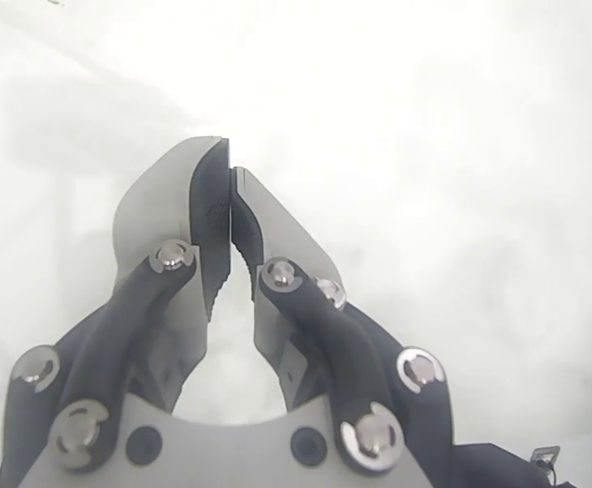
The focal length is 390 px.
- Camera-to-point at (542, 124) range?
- Approximately 22 centimetres
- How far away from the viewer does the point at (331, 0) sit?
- Approximately 16 centimetres
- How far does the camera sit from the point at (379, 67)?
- Approximately 18 centimetres
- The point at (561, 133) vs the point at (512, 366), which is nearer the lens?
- The point at (561, 133)
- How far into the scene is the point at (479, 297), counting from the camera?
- Approximately 24 centimetres
